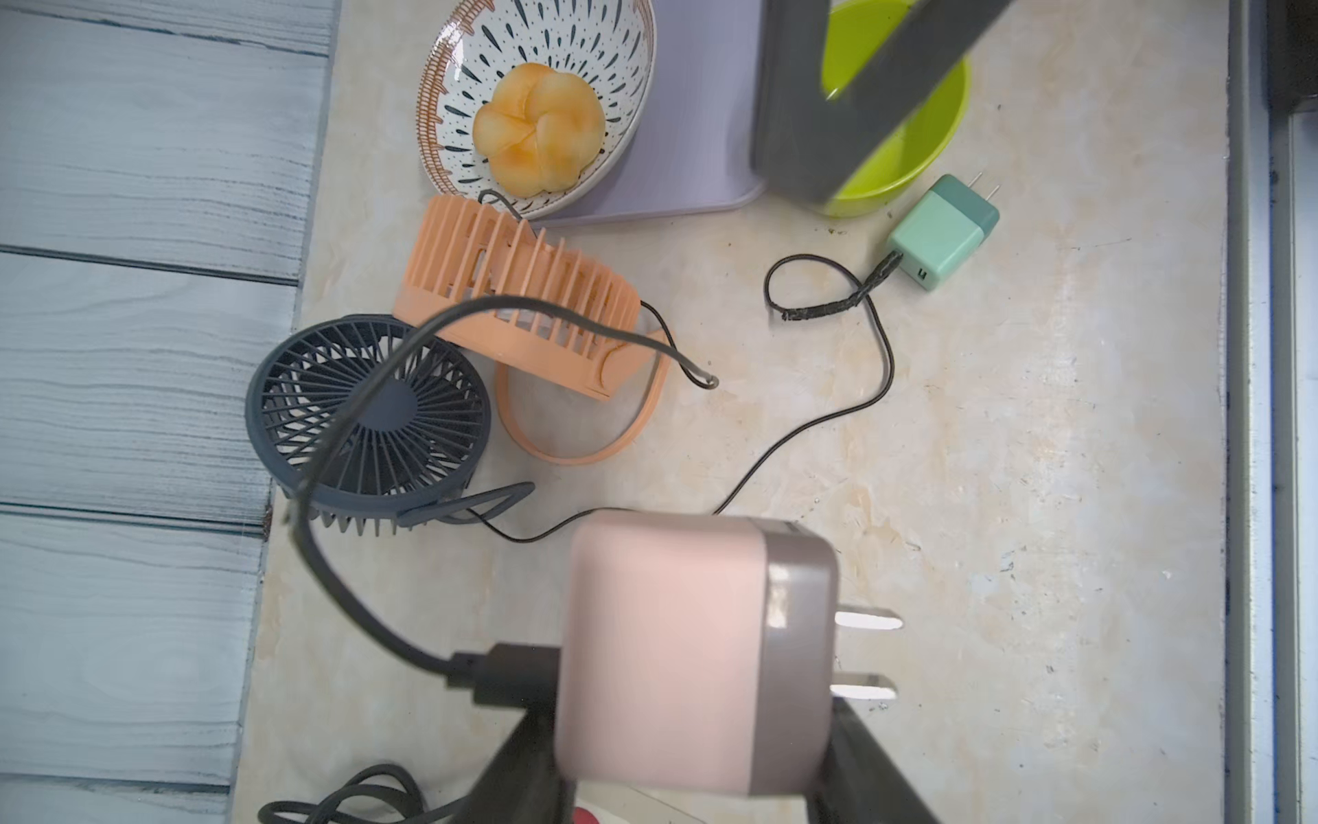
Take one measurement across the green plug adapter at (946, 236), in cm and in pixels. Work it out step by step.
Actual size ~ 4.0 cm
Edge pixels: (914, 208), (968, 256)
Size in the image = sqrt((968 - 914)**2 + (256 - 208)**2) = 72 px
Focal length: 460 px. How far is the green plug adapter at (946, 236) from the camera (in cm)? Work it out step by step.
Distance = focal length * actual size / size in the image = 460 * 4.0 / 72 = 25.6 cm
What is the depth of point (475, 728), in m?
0.343
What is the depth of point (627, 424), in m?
0.332
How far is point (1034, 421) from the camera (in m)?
0.265
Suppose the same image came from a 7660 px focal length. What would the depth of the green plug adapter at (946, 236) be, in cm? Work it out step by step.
Distance = focal length * actual size / size in the image = 7660 * 4.0 / 72 = 425.6 cm
